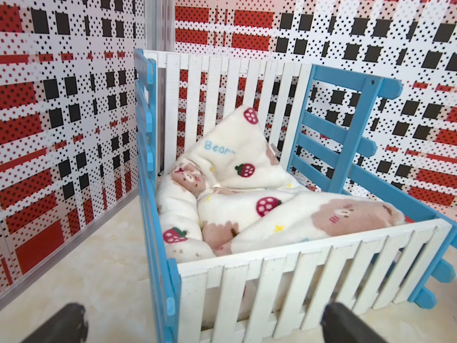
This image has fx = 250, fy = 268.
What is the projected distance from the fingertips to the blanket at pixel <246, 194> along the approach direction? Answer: about 217 mm
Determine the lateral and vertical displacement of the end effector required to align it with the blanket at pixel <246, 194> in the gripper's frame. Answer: right by 58 mm / down by 79 mm
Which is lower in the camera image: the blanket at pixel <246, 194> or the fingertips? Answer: the fingertips
